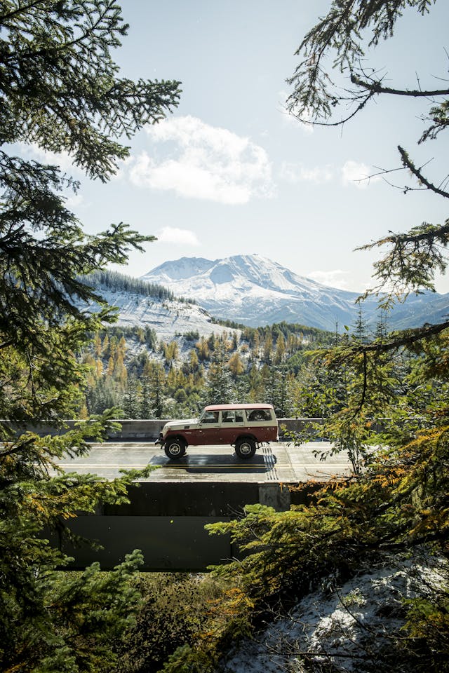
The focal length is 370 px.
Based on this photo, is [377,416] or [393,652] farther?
[377,416]

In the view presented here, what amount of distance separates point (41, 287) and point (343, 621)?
19.5ft

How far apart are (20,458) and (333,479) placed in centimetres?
411

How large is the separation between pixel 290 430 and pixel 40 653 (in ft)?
53.8

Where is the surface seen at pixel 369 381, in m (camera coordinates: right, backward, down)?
(1.83, -4.64, 0.57)

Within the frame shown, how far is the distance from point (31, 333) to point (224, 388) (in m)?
32.0

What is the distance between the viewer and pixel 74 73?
4.81 m

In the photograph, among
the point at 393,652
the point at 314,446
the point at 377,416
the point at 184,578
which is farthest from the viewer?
the point at 314,446

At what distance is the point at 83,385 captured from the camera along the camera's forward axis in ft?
18.8

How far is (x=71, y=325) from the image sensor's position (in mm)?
5789

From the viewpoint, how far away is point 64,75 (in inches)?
185

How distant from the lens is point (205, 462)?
15477mm

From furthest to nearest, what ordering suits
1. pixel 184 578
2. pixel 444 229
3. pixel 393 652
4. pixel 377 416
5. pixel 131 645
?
pixel 184 578 > pixel 131 645 > pixel 377 416 > pixel 444 229 > pixel 393 652

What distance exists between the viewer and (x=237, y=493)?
10.7 m

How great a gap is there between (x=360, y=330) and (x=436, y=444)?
22340mm

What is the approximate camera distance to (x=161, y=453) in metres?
17.0

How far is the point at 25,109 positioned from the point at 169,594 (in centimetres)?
1072

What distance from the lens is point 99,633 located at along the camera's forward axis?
406 centimetres

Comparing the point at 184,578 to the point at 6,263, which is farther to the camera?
the point at 184,578

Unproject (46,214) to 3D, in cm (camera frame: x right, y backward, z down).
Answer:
(-230, -474, -157)

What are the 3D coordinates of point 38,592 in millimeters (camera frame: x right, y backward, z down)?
(-1852, -3660, 2560)

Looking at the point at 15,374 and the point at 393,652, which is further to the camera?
the point at 15,374

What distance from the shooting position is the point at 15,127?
17.4ft
